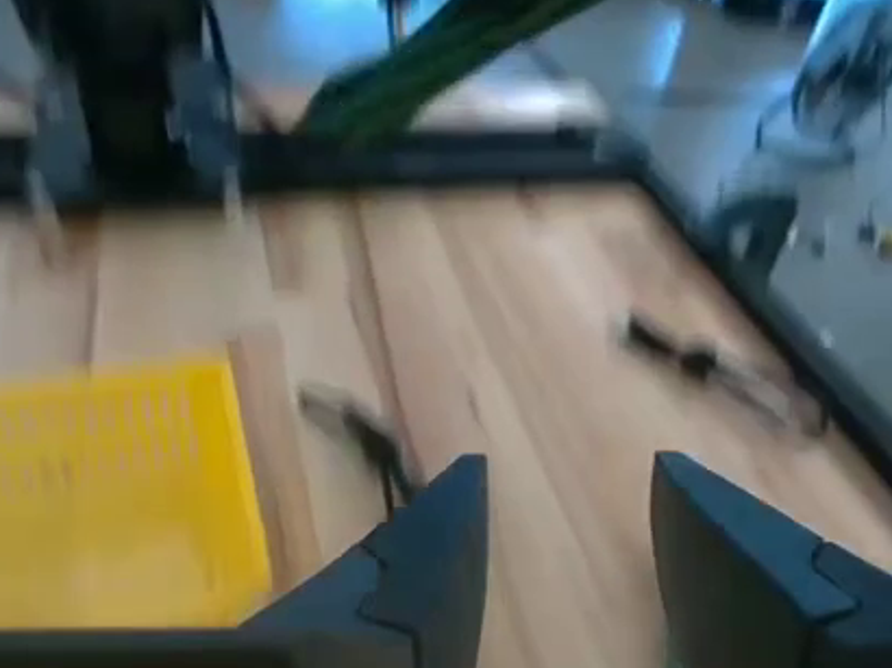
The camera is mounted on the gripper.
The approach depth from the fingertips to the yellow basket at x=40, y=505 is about 15cm.
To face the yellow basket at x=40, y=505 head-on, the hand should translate 20cm to the left and 10cm down.
